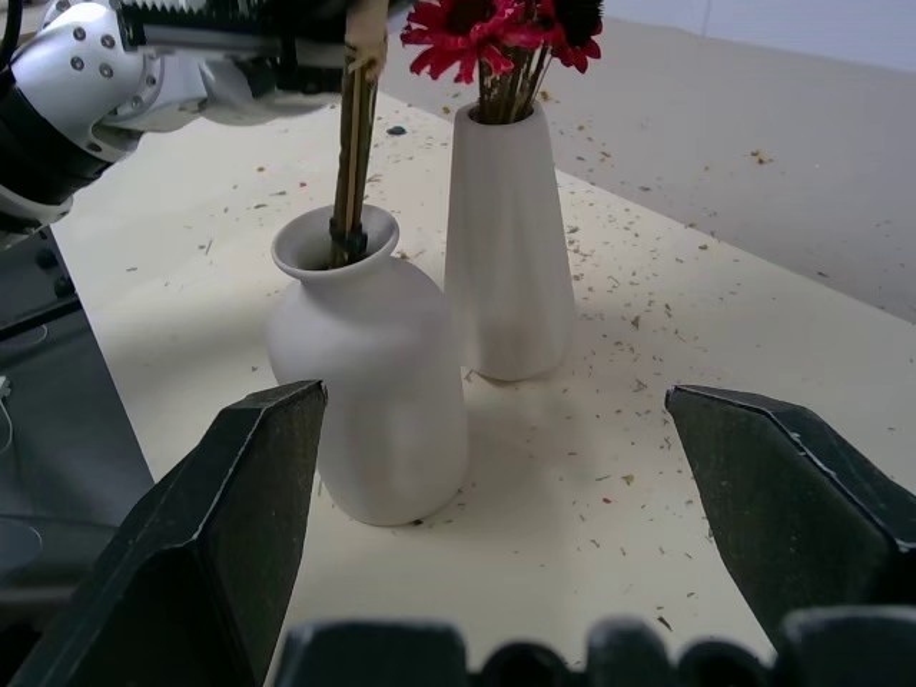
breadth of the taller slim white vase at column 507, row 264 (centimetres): 5.9
